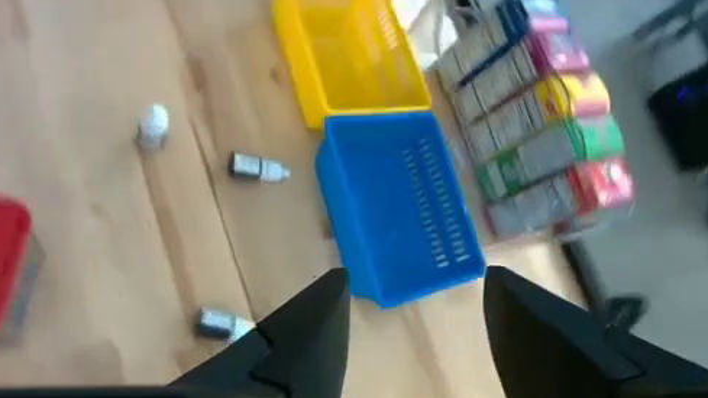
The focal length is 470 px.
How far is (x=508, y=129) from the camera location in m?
0.457

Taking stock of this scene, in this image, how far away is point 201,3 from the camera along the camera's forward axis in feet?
1.374

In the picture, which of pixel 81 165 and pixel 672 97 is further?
pixel 672 97

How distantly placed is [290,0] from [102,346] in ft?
0.961

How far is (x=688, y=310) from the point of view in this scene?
205.2cm

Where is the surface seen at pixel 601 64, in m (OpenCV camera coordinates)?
(1.299, -0.706, 2.401)

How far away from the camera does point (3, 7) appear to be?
34.4 centimetres

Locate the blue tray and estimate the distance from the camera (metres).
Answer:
(400, 207), 0.439 metres

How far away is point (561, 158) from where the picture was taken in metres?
0.406

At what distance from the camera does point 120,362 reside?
11.90 inches

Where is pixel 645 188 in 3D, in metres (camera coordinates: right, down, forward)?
(1.430, -0.051, 2.217)

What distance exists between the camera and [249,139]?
396 mm

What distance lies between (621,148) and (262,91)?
329 millimetres

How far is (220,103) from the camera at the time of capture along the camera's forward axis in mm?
395

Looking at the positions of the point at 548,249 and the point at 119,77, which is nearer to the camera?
the point at 119,77

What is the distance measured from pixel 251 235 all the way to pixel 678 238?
250.6cm

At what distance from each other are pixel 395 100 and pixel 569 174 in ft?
0.569

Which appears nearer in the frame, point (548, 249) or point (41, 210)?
point (41, 210)
